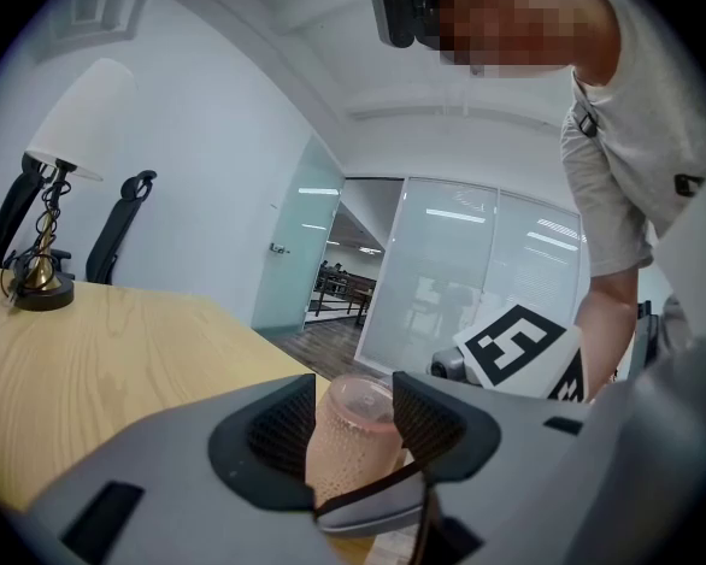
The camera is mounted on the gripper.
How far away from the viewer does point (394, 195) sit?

2.84 m.

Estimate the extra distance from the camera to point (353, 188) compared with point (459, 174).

1.07 m.

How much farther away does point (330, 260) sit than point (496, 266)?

2.84 m.

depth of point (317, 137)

1.77 m.

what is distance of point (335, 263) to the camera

4.35 m.

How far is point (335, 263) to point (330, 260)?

0.14 m.

